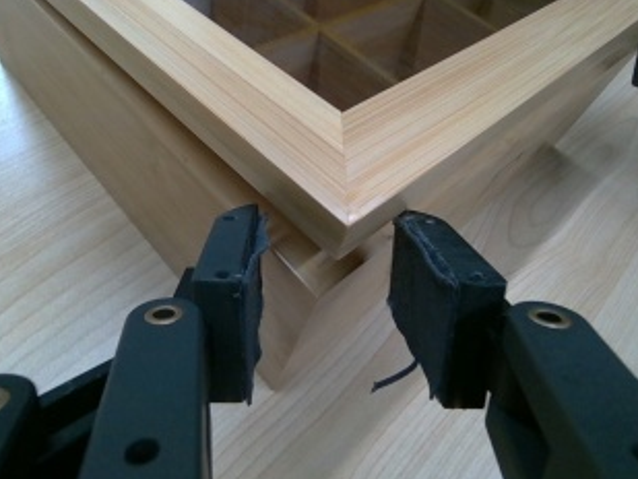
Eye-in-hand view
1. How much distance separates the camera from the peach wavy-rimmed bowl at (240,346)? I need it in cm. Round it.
I can't spot any peach wavy-rimmed bowl.
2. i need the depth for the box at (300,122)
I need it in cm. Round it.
9cm
